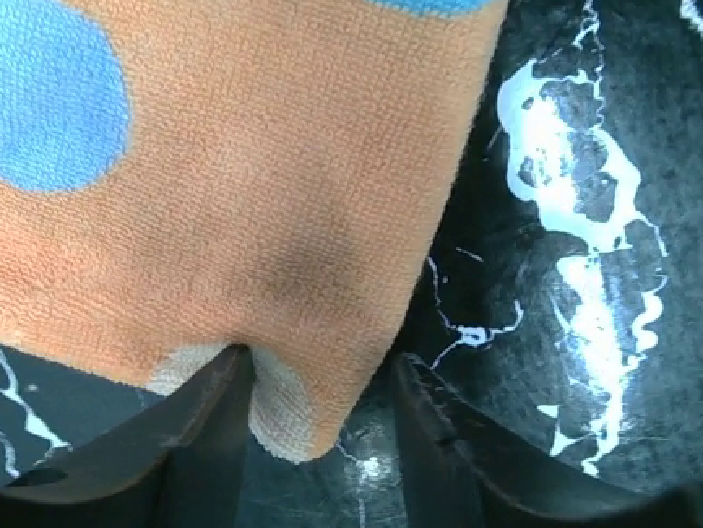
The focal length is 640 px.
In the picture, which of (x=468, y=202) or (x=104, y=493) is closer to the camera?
(x=104, y=493)

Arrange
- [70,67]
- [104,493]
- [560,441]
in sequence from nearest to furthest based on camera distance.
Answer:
[104,493] → [70,67] → [560,441]

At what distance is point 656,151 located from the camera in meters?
0.133

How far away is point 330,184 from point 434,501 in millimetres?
66

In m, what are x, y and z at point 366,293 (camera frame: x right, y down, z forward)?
(0.003, 0.006, 0.135)

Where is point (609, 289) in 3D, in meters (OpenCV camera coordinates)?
(0.057, 0.006, 0.141)

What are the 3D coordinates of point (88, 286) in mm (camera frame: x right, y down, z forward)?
(-60, 5, 143)

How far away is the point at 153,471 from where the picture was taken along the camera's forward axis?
7.5cm

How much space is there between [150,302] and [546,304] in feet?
0.293

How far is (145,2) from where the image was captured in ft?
0.408

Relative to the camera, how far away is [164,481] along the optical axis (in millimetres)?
74

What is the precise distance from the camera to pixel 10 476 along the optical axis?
17.7 cm

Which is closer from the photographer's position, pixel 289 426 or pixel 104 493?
pixel 104 493

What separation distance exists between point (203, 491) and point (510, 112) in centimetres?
9.7

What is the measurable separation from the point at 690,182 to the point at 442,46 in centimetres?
6.0

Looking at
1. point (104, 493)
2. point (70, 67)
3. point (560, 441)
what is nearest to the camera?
point (104, 493)

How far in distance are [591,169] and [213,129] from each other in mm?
80

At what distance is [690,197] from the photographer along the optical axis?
134 mm

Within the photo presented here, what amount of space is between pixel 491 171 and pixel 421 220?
2.1 cm

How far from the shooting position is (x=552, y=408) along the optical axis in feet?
0.488

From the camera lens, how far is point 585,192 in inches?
5.40

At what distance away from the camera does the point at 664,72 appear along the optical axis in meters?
0.130

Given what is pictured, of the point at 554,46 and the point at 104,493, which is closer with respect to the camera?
the point at 104,493
